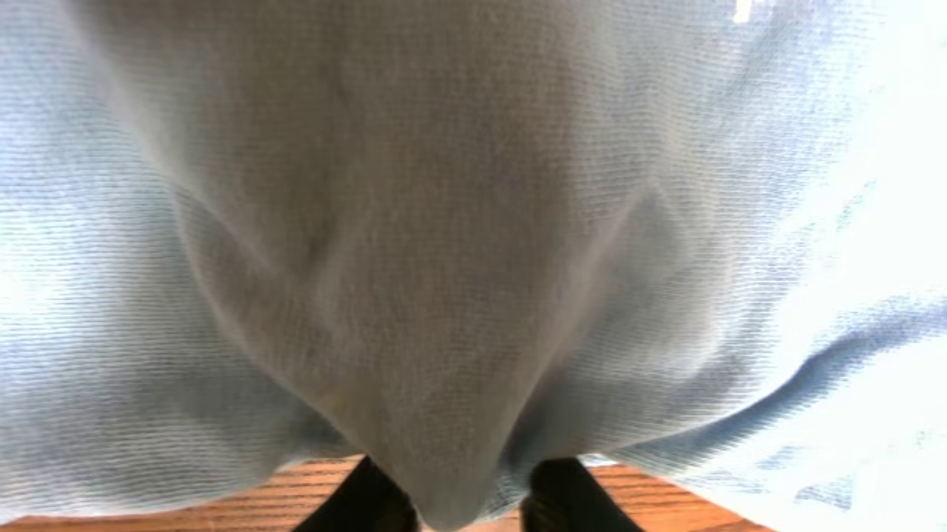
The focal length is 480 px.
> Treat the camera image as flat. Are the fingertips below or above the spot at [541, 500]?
In the camera image, the fingertips are above the spot at [541, 500].
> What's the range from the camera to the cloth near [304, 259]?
Close to 8 centimeters.
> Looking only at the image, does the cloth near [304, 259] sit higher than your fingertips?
Yes.
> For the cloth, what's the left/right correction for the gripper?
Around 3 centimeters to the left.
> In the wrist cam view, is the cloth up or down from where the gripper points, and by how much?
About 4 centimeters up.
